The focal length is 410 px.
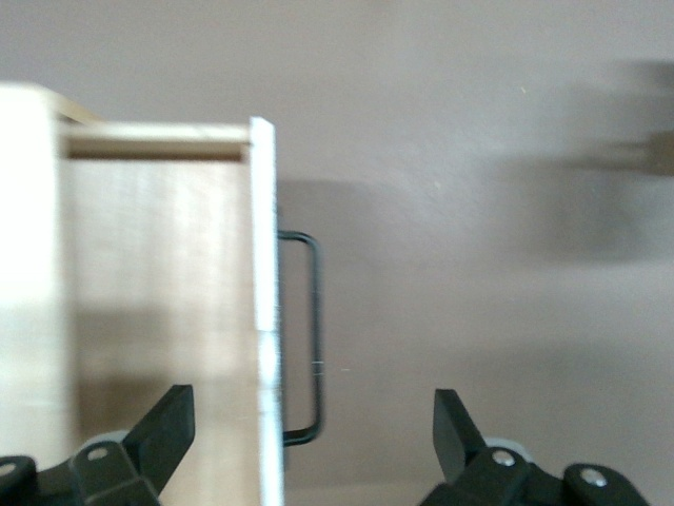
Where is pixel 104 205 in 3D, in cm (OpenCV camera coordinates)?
(-16.1, -3.6, 27.7)

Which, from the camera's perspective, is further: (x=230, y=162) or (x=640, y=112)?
(x=640, y=112)

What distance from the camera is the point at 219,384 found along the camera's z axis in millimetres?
288

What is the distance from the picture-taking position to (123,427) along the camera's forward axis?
0.283 metres

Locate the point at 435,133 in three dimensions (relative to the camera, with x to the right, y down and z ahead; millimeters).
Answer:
(108, -141, 464)

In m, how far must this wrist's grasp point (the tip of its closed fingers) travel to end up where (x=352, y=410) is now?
0.325

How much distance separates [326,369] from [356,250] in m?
0.139

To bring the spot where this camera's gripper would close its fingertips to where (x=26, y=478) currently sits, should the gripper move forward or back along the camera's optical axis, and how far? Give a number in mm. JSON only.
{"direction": "back", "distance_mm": 67}

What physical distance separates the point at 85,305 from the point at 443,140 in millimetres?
386

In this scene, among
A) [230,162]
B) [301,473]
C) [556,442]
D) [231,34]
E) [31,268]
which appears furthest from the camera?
[556,442]

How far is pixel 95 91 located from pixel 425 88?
1.170 ft

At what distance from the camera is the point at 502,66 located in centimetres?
46.9

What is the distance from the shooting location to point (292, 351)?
1.501 feet

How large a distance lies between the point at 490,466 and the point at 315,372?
37.1 centimetres

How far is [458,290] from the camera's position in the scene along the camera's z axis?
1.559ft

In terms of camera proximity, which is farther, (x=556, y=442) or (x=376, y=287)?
(x=556, y=442)

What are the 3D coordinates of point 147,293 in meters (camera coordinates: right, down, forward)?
(-0.133, 0.025, 0.281)

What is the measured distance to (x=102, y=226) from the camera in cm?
27.6

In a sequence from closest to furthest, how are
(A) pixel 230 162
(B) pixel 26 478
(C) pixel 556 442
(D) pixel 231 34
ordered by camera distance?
(B) pixel 26 478 < (A) pixel 230 162 < (D) pixel 231 34 < (C) pixel 556 442

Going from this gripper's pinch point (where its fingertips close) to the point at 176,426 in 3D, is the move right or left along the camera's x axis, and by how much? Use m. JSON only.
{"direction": "left", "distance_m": 0.045}

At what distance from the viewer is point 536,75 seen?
0.474 meters

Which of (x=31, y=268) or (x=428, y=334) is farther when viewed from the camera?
(x=428, y=334)

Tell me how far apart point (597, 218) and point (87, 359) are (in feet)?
1.778

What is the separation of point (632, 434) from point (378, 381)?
33.4 centimetres

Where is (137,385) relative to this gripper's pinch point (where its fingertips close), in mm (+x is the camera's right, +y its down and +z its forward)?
(-131, 27, 119)

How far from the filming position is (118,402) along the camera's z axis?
0.926 ft

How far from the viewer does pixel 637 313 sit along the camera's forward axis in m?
0.501
